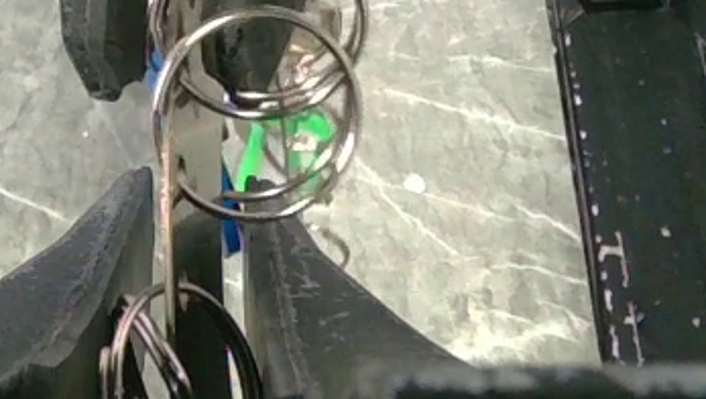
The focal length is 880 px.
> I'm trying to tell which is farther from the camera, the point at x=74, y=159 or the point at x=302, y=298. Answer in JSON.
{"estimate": "point at x=74, y=159"}
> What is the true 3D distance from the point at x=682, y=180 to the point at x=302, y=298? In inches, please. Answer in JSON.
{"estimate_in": 14.0}
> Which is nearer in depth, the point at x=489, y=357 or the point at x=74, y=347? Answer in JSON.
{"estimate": "point at x=74, y=347"}
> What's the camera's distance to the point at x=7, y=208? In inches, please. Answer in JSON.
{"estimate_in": 17.8}
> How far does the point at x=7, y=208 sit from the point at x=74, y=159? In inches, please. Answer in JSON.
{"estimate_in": 1.7}
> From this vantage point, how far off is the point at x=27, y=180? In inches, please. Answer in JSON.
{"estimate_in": 18.1}
